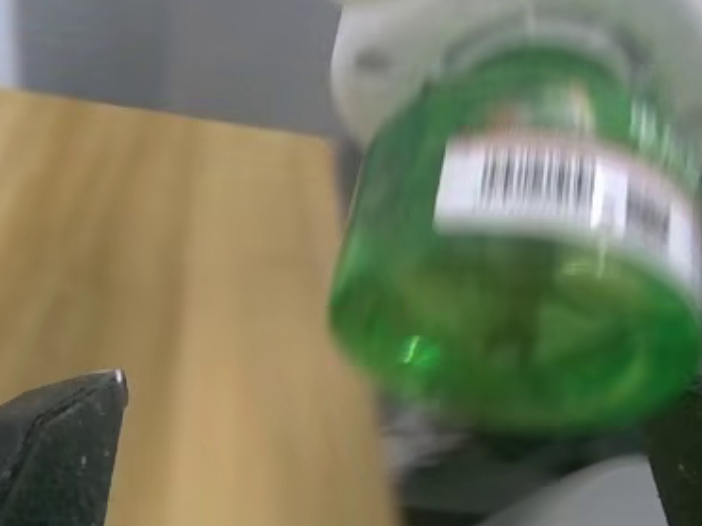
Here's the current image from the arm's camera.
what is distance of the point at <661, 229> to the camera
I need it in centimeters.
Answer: About 7.9 cm.
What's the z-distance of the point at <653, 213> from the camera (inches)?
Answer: Approximately 3.1 in.
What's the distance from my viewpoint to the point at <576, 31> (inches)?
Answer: The point at <576, 31> sits about 3.7 in away.
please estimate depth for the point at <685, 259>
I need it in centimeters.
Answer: 8.1 cm, roughly.
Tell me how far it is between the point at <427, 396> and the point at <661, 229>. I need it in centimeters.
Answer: Around 3.2 cm, point to point.
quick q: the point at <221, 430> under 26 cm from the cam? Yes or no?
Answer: no
